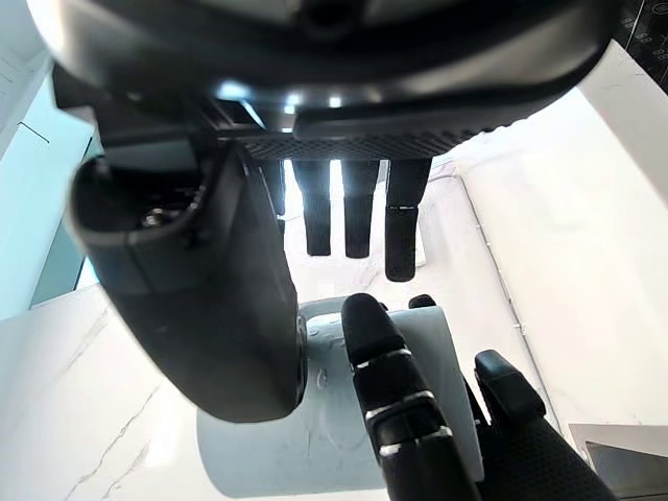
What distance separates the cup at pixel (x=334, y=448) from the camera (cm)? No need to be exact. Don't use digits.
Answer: eleven centimetres
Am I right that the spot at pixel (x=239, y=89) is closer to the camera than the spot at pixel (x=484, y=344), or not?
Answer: yes
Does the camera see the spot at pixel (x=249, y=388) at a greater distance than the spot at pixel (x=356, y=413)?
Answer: no
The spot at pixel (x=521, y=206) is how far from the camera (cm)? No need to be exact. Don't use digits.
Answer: fifty-four centimetres
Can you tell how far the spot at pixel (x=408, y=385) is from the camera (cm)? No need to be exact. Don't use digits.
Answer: nine centimetres
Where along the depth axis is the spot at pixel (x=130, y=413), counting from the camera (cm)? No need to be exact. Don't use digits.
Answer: eighty-three centimetres
